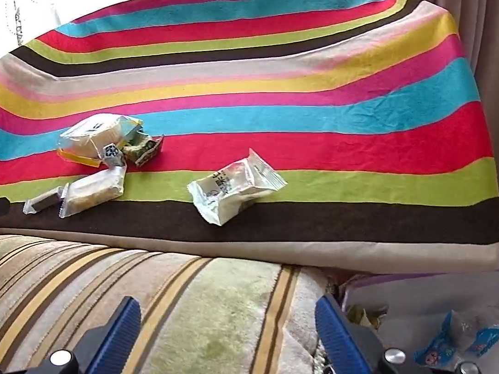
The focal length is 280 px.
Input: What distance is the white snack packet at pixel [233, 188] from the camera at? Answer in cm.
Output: roughly 24.4 cm
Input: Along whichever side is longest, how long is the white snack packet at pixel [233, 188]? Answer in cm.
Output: roughly 7.5 cm
